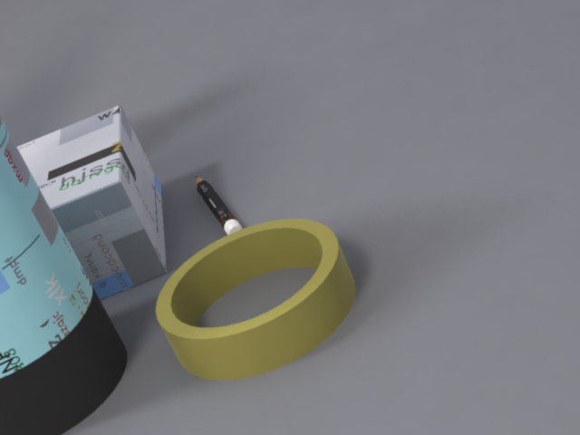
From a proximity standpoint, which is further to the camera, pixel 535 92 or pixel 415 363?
pixel 535 92

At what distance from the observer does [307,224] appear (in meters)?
0.575

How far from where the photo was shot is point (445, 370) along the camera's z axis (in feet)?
1.580

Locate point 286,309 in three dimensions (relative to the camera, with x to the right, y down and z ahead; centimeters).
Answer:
(-0.1, 4.0, 51.7)

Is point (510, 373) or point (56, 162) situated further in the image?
point (56, 162)

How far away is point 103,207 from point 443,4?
12.55 inches

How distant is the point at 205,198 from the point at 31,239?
177 mm

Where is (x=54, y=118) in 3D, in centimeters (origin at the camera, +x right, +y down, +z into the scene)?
(-18.0, -7.6, 91.4)

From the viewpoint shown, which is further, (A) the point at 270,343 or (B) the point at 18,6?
(B) the point at 18,6

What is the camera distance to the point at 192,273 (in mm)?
581

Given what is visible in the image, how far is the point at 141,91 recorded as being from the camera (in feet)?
2.926

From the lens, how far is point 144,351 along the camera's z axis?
579 mm

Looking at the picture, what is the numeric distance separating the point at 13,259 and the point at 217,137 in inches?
10.81

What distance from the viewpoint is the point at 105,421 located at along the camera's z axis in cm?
53.9

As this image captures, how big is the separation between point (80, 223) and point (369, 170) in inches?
6.24

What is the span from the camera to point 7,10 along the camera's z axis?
4.124ft

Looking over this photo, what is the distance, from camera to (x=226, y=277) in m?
0.595
